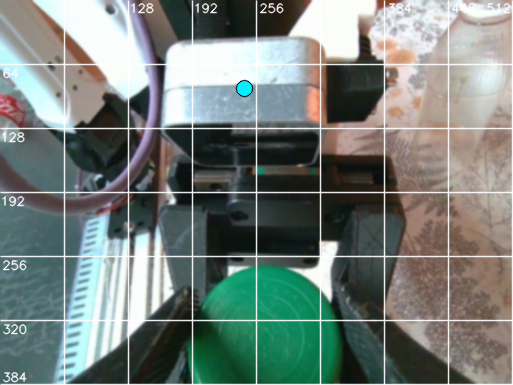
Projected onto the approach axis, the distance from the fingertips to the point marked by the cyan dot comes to 6mm.
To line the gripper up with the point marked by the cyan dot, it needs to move 5mm left.
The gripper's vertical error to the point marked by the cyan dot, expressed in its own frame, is 61mm up.
